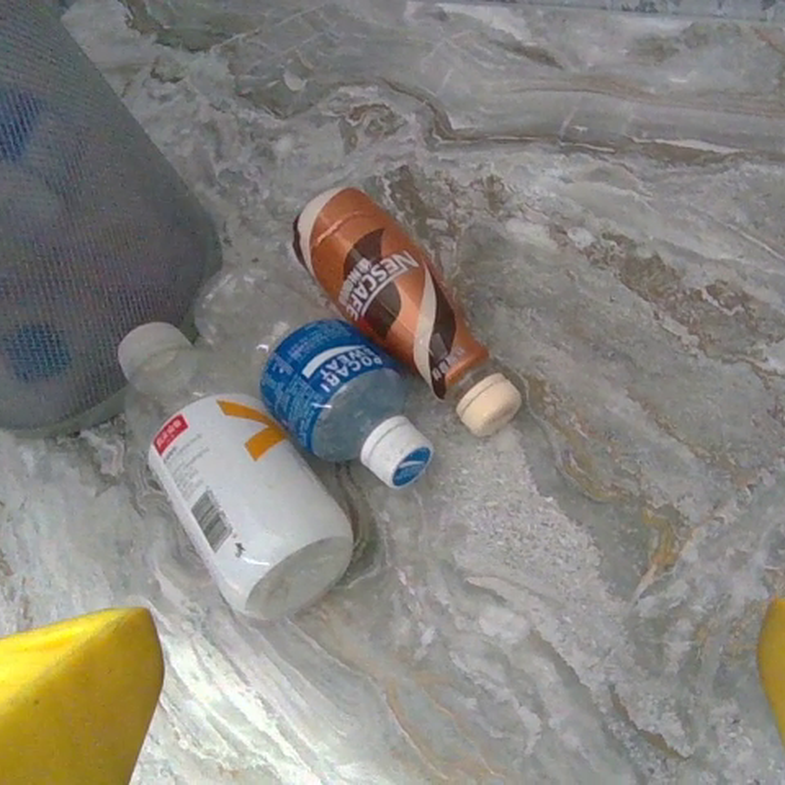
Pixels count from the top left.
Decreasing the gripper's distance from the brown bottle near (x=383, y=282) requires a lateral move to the left.
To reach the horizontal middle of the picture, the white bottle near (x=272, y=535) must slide right.
